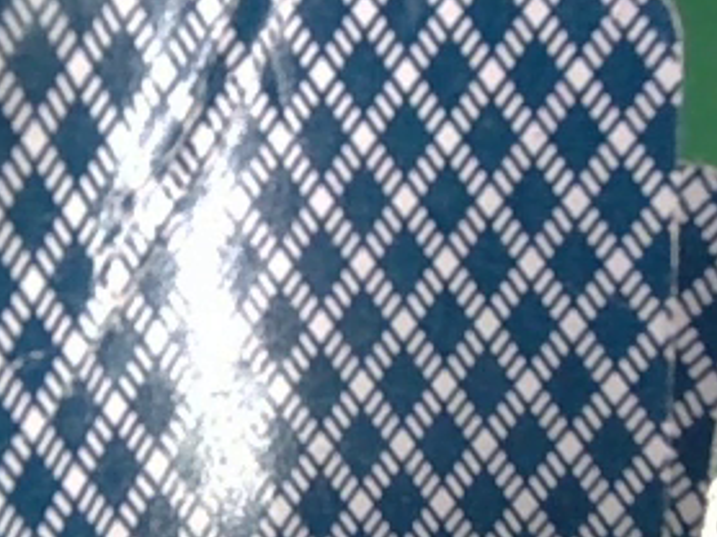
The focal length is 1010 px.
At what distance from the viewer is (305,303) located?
2.28 inches

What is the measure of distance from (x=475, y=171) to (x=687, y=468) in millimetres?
23

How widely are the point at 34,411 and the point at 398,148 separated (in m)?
0.025

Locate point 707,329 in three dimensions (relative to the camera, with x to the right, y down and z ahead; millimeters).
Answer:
(21, 4, 63)

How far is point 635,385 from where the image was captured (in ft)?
0.197

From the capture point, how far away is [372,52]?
5.7 cm

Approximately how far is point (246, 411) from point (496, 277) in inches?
0.64

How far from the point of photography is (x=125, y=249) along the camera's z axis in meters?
0.055

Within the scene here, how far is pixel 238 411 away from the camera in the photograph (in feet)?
0.191

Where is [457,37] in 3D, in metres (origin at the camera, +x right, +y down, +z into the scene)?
(0.005, -0.013, 0.057)

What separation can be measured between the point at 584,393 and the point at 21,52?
0.037 metres

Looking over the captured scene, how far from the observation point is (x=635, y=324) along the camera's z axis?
6.0cm

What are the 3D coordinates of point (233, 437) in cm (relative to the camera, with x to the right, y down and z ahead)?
(-0.7, 1.0, 5.8)

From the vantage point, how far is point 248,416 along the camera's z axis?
58mm

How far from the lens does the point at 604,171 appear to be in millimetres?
58

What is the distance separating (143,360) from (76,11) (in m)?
0.020

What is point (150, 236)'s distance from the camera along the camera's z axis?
0.056 meters
